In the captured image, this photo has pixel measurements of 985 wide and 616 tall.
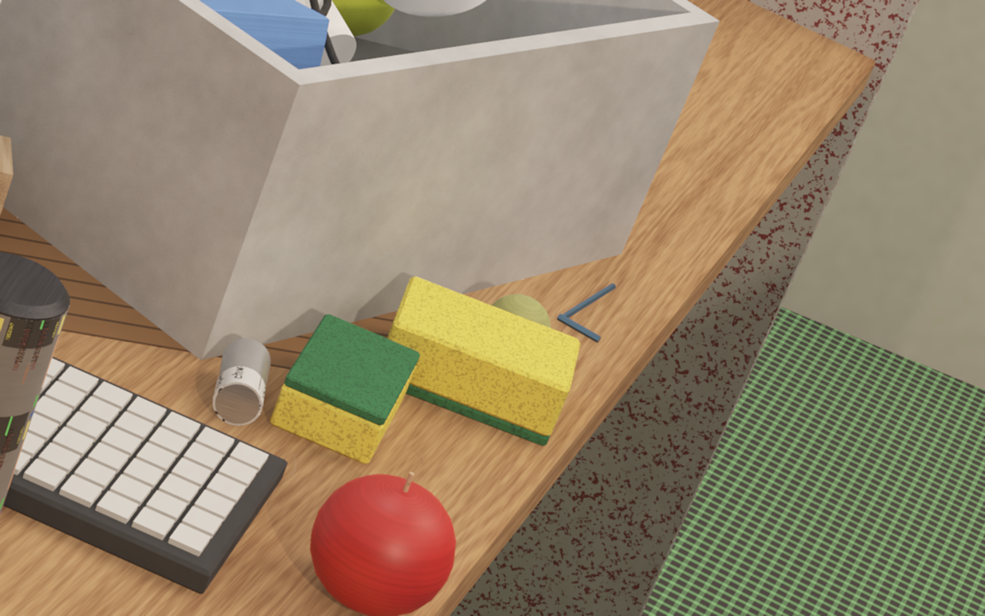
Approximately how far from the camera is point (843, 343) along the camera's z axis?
4.318 metres

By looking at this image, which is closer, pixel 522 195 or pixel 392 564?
pixel 392 564

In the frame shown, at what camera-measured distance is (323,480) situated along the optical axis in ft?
5.108

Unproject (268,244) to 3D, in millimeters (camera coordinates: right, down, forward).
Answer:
(-119, -34, 1609)

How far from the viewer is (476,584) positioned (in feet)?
8.937

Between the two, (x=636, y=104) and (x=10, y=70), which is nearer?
(x=10, y=70)

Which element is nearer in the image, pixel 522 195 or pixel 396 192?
pixel 396 192

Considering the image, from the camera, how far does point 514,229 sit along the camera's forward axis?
1807 mm

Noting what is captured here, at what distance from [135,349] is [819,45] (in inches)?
38.15

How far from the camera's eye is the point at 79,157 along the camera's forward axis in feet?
5.418

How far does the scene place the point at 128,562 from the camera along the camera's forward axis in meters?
1.427

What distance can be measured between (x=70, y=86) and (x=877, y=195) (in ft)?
8.952

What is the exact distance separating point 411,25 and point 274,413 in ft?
1.573

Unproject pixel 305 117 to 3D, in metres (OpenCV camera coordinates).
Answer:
(-0.097, -0.099, 1.569)

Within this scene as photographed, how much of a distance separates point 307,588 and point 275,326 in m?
0.236

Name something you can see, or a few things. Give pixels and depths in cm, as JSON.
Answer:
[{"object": "hex key", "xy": [579, 307], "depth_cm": 183.6}, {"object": "battery", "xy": [242, 382], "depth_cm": 156.1}]

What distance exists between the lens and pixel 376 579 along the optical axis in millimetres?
1425

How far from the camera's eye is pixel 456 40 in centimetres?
197.1
